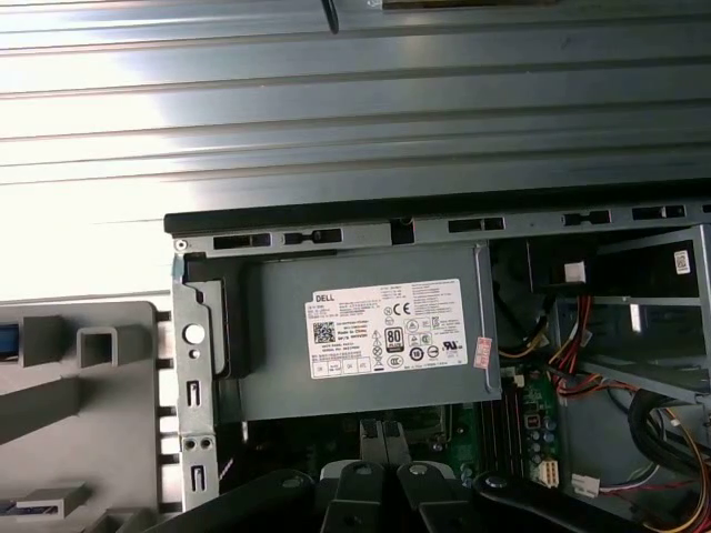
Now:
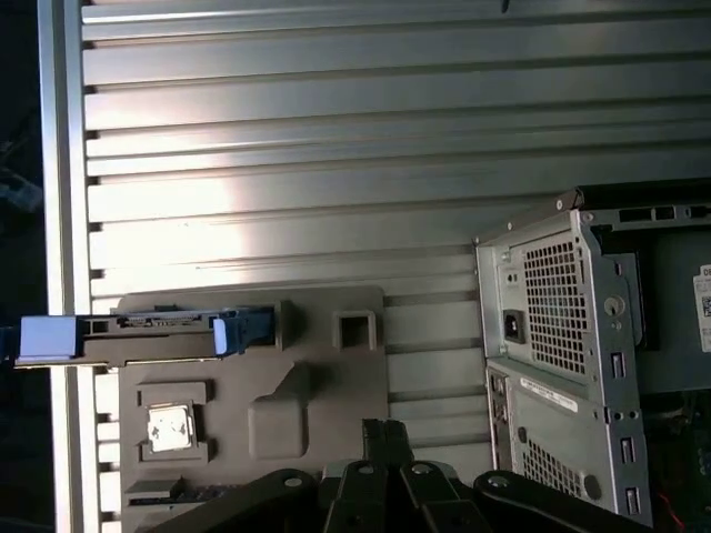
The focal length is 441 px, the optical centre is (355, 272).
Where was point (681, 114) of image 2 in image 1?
[465, 128]
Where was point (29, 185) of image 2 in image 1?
out of view
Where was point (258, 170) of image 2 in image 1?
[37, 186]
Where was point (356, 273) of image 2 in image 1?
[130, 288]
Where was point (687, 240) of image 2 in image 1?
[299, 266]
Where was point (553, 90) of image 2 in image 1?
[335, 104]
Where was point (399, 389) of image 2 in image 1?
[169, 403]
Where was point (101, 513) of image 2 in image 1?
out of view
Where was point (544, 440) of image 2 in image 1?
hidden
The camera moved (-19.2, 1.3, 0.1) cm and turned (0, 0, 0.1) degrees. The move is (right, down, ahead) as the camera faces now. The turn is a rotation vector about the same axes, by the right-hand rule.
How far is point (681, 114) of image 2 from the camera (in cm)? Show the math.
Match in image 1: (465, 128)
Lens distortion: small
With the camera's turn undone = (465, 128) rotated by (0, 0, -0.1) degrees = (465, 128)
Parallax in x = 465 − 681 = -216 px
Pixels from centre = 465 − 355 = 110 px
Depth = (focal length × move right − pixels from centre × move ahead) / parallax = (441 × (-19.2) − 110 × 0.1) / (-216) = (-8467.2 − 11) / (-216) = -8478.2 / (-216) = 39.3 cm
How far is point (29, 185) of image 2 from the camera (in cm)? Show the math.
Match in image 1: out of view, so can't triangulate
Depth by eye ≈ 116.5 cm
